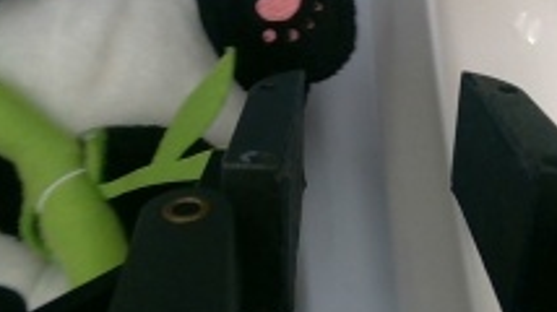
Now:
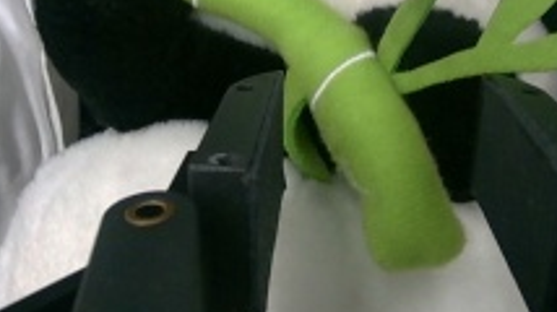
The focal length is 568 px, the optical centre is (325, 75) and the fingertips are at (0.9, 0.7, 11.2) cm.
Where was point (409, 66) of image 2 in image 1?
[109, 179]
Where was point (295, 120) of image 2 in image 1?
[30, 224]
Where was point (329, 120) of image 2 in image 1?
[47, 225]
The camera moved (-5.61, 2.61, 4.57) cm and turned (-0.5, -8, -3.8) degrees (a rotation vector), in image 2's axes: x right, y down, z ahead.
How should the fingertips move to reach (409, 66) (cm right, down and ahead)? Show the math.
In image 1: (109, 179)
Lens distortion: small
With the camera's turn undone = (109, 179) rotated by (0.5, 8, 3.8) degrees = (190, 158)
Parallax in x = 190 - 409 = -219 px
Pixels from centre = 190 - 325 = -135 px
Depth = (focal length * move right - pixels from centre * move ahead) / parallax = (568 * (-5.61) - (-135) * 4.57) / (-219) = (-3186.48 - (-616.95)) / (-219) = -2569.53 / (-219) = 11.7 cm
Right of the camera = (x - centre x) * depth / focal length = (409 - 325) * 11.7 / 568 = 1.7 cm
Down from the camera = (y - centre y) * depth / focal length = (66 - 75) * 11.7 / 568 = -0.2 cm
Offset = (right, down, depth) - fingertips = (1.7, -0.2, 11.7) - (0.9, 0.7, 11.2) = (0.8, -0.9, 0.5) cm
Between the fingers? maybe
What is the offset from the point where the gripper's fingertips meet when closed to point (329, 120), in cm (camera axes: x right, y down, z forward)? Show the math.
In image 1: (47, 225)
Lens distortion: small
With the camera's turn undone = (47, 225) rotated by (0.5, 8, 3.8) degrees = (132, 196)
Parallax in x = 132 - 329 = -197 px
Pixels from centre = 132 - 325 = -193 px
Depth = (focal length * move right - pixels from centre * move ahead) / parallax = (568 * (-5.61) - (-193) * 4.57) / (-197) = (-3186.48 - (-882.01)) / (-197) = -2304.47 / (-197) = 11.7 cm
Right of the camera = (x - centre x) * depth / focal length = (329 - 325) * 11.7 / 568 = 0.1 cm
Down from the camera = (y - centre y) * depth / focal length = (120 - 75) * 11.7 / 568 = 0.9 cm
Offset = (right, down, depth) - fingertips = (0.1, 0.9, 11.7) - (0.9, 0.7, 11.2) = (-0.8, 0.2, 0.5) cm
Between the fingers? yes
